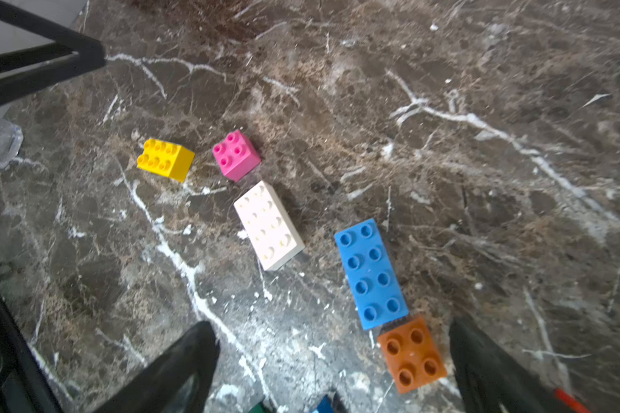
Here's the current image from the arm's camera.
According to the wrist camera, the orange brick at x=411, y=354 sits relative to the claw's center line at 68mm down.
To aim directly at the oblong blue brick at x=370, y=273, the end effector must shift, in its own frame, down.
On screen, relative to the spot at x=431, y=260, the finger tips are lower.
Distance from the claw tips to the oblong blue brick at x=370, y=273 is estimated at 86mm.
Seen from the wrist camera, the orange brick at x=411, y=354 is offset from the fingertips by 48mm right.
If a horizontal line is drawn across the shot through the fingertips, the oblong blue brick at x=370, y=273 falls above it.
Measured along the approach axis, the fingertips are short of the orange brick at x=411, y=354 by 36mm.
